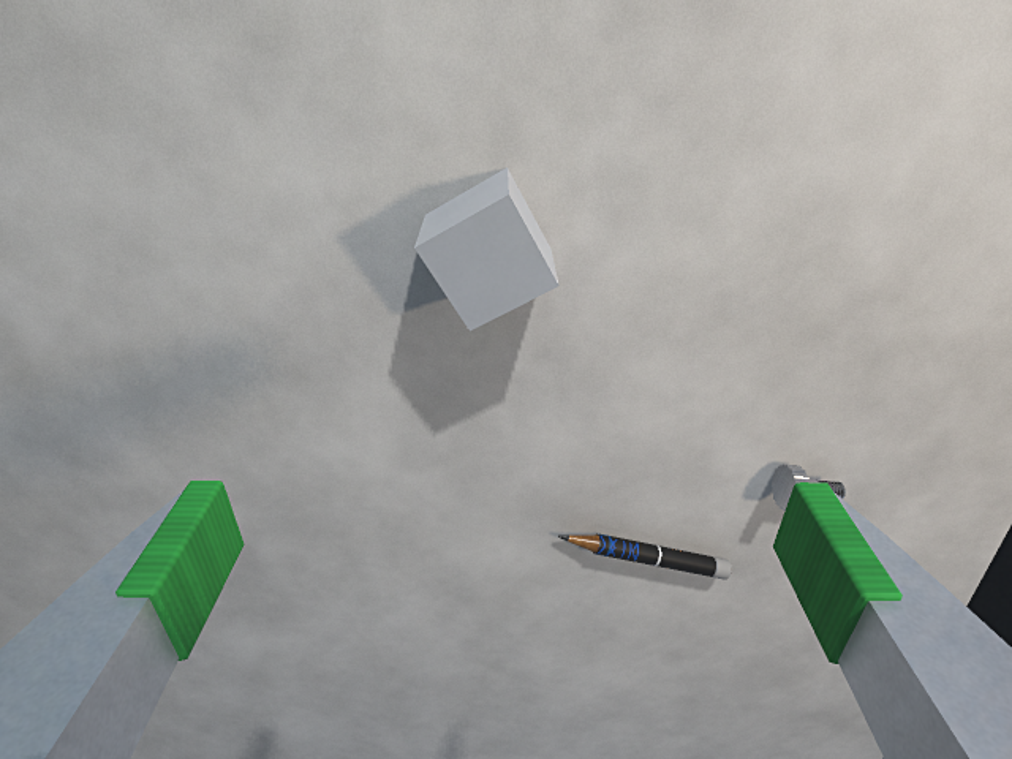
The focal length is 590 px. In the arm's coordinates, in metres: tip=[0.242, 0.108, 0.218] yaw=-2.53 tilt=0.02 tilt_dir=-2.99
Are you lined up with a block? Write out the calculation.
Block: pixel (487, 250)
Going straight down, the gripper lands at: (502, 274)
Gap right in the image ≈ -0.006 m
Gap up in the image ≈ 0.009 m
Image right, in the arm's axes = (cos(yaw), sin(yaw)) = (cos(-2.53), sin(-2.53)) = (-0.819, -0.574)
Image up, in the arm's axes = (-sin(yaw), cos(yaw)) = (0.574, -0.819)
Move = gap right × image right + gap up × image up = -0.006 × (-0.819, -0.574) + 0.009 × (0.574, -0.819) = (0.010, -0.004) m
Target = tip + move = (0.242, 0.108) + (0.010, -0.004) = (0.252, 0.104) m
Distance to move = √(0.010² + (-0.004)²) = 0.011 m
Lined up (within 0.02 m)? 0.011 < 0.02, so yes
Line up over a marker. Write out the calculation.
Marker: pixel (652, 554)
Going straight down, the gripper lands at: (502, 274)
Gap right in the image ≈ 0.085 m
Gap up in the image ≈ -0.183 m
Image right, in the arm's axes = (cos(yaw), sin(yaw)) = (cos(-2.53), sin(-2.53)) = (-0.819, -0.574)
Image up, in the arm's axes = (-sin(yaw), cos(yaw)) = (0.574, -0.819)
Move = gap right × image right + gap up × image up = 0.085 × (-0.819, -0.574) + (-0.183) × (0.574, -0.819) = (-0.175, 0.101) m
Target = tip + move = (0.242, 0.108) + (-0.175, 0.101) = (0.067, 0.209) m
Distance to move = √((-0.175)² + 0.101²) = 0.202 m
Already lined up (within 0.02 m)? 0.202 ≥ 0.02, so no
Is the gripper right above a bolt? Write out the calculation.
Bolt: pixel (794, 475)
Going straight down, the gripper lands at: (502, 274)
Gap right in the image ≈ 0.148 m
Gap up in the image ≈ -0.118 m
Image right, in the arm's axes = (cos(yaw), sin(yaw)) = (cos(-2.53), sin(-2.53)) = (-0.819, -0.574)
Image up, in the arm's axes = (-sin(yaw), cos(yaw)) = (0.574, -0.819)
Move = gap right × image right + gap up × image up = 0.148 × (-0.819, -0.574) + (-0.118) × (0.574, -0.819) = (-0.189, 0.012) m
Target = tip + move = (0.242, 0.108) + (-0.189, 0.012) = (0.053, 0.120) m
Distance to move = √((-0.189)² + 0.012²) = 0.189 m
Lined up (within 0.02 m)? 0.189 ≥ 0.02, so no
